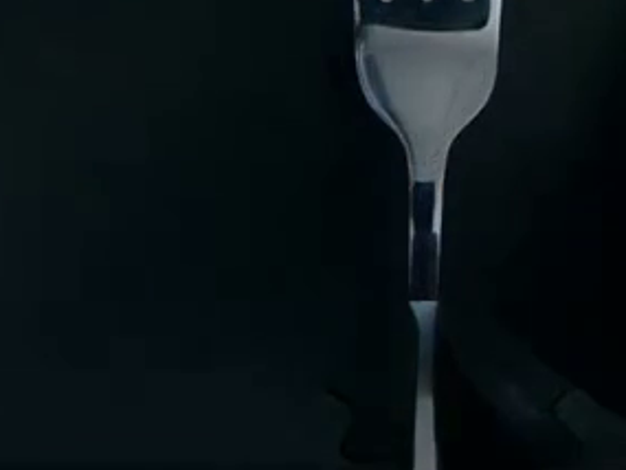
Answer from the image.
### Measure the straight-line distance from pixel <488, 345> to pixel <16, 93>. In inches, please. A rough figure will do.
About 3 in apart.

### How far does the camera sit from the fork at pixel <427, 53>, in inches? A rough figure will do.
About 4 in.

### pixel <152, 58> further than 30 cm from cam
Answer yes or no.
no

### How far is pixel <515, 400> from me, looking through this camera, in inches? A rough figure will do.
3 in from the camera.

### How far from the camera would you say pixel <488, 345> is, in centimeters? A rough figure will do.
Estimated at 9 cm.

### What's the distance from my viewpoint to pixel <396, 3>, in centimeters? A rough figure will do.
Close to 11 cm.

